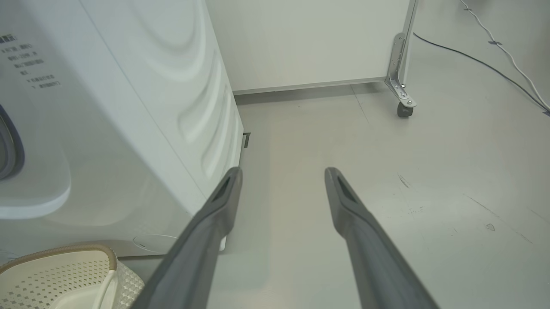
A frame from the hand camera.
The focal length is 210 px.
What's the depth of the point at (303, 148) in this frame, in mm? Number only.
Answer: 714
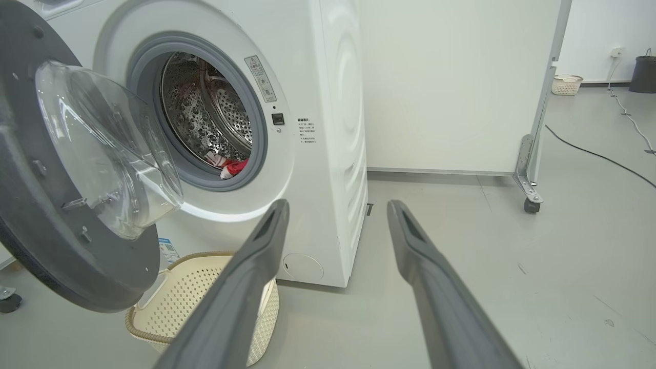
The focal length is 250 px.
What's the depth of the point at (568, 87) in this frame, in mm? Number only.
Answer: 2238
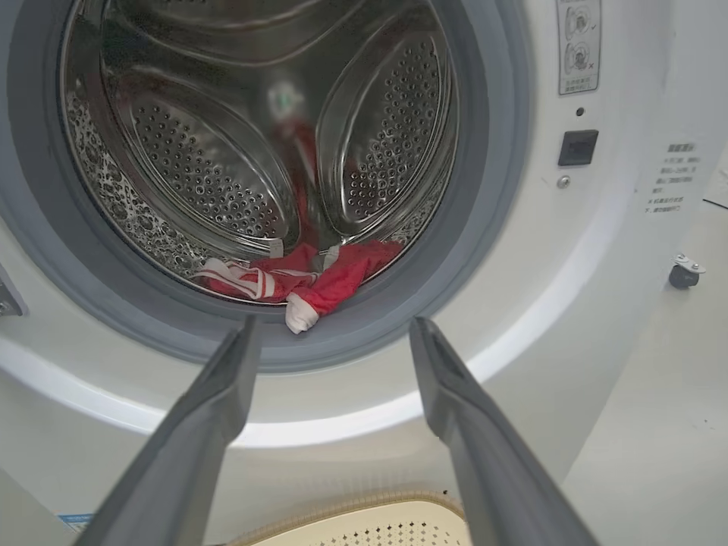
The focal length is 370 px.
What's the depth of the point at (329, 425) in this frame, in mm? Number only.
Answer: 337
